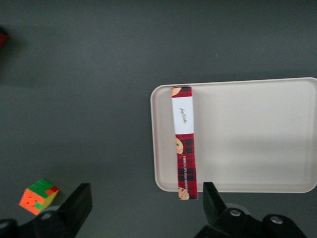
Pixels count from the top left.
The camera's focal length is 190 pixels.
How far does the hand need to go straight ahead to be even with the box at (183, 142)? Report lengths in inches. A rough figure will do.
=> About 9 in
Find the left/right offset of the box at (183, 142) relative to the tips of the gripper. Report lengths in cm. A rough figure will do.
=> 6 cm to the right
